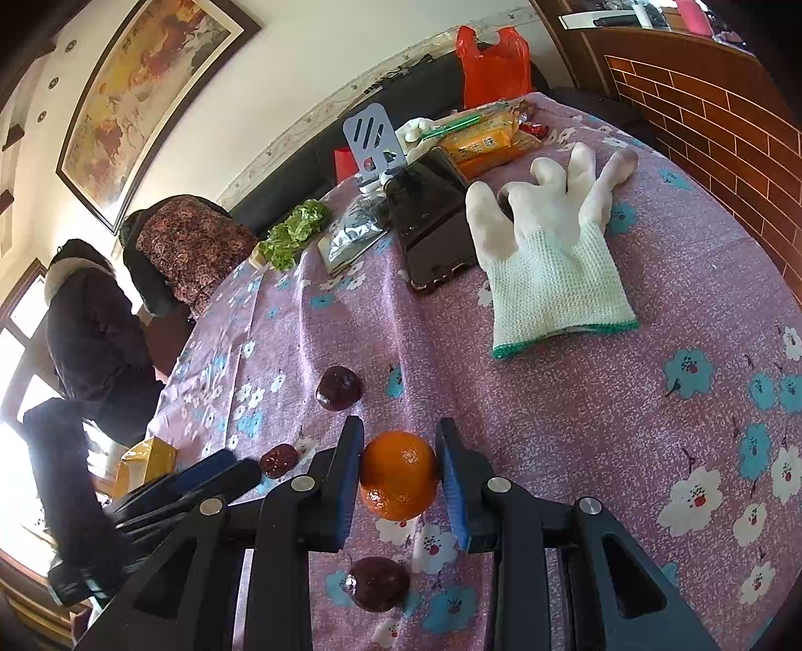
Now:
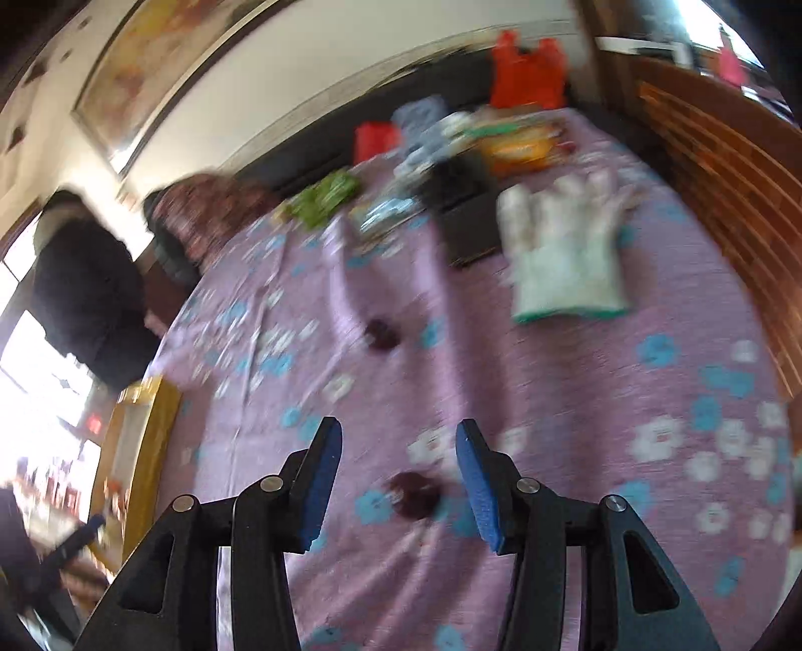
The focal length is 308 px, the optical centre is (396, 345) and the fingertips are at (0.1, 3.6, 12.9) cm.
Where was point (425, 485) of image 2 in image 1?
[393, 575]
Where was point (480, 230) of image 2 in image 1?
[445, 244]
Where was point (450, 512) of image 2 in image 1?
[419, 606]
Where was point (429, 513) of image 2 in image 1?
[399, 604]
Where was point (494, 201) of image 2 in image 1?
[463, 204]
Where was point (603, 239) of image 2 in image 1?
[592, 228]
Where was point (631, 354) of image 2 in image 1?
[650, 382]
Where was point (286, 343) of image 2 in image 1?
[258, 399]
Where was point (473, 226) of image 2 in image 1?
[438, 240]
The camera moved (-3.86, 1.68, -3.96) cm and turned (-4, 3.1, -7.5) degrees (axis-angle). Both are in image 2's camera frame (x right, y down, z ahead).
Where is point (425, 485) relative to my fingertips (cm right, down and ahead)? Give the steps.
Match in image 1: (393, 575)
Lens distortion: too large to triangulate
Depth ≈ 15.4 cm
Right of the camera ≈ 1.6 cm
Down from the camera ≈ 7.6 cm
From the fingertips = (right, down, depth) - fingertips = (1.6, 7.6, 15.4) - (0.1, 3.6, 12.9) = (1.5, 4.0, 2.5) cm
Would closing now pinch that exact spot? no
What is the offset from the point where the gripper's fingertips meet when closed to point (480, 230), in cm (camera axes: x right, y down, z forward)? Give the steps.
Match in image 1: (445, 244)
Lens distortion: too large to triangulate
Depth ≈ 25.1 cm
Right of the camera ≈ 7.4 cm
Down from the camera ≈ -10.2 cm
From the fingertips = (right, down, depth) - fingertips = (7.4, -10.2, 25.1) - (0.1, 3.6, 12.9) = (7.3, -13.8, 12.2) cm
Would closing now pinch that exact spot? no
